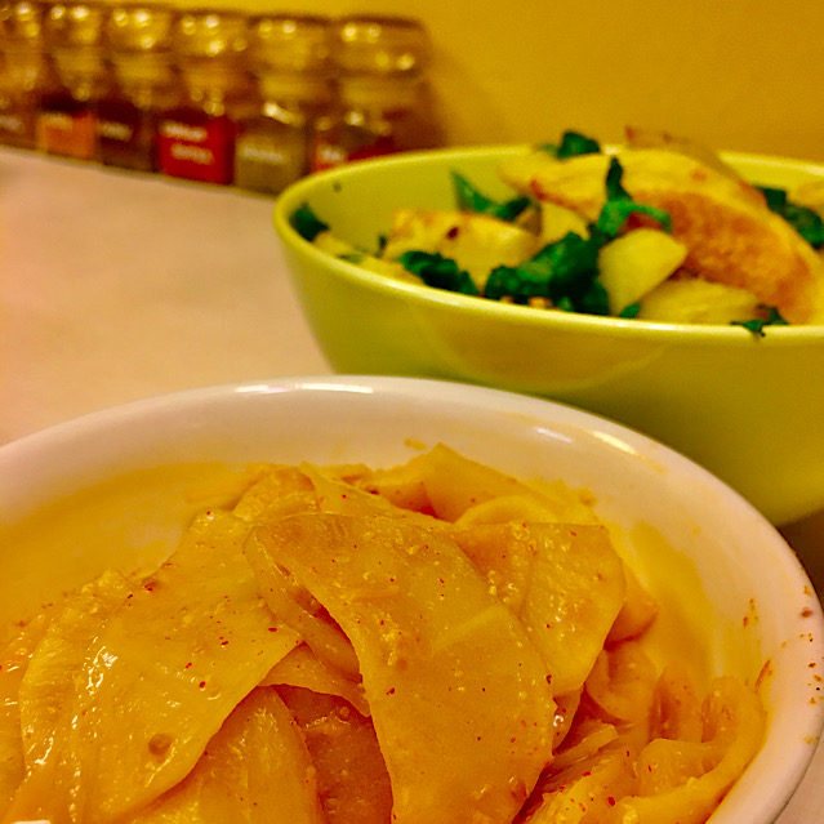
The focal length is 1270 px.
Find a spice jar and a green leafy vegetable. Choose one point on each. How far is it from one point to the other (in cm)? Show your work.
Spice jar: pixel (284, 99), depth ≈ 63.8 cm
Green leafy vegetable: pixel (555, 276), depth ≈ 40.9 cm
Difference in the image plane ≈ 15.8 cm
Depth difference = 63.8 − 40.9 = 22.9 cm
Distance = √(difference in the image plane² + depth difference²) = √(15.8² + 22.9²) = 27.8 cm
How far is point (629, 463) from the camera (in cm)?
37.1
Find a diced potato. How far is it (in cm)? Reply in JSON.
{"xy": [461, 240], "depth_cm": 43.1}
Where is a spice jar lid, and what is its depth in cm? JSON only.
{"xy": [382, 45], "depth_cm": 60.7}
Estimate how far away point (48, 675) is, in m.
0.337
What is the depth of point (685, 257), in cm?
40.8
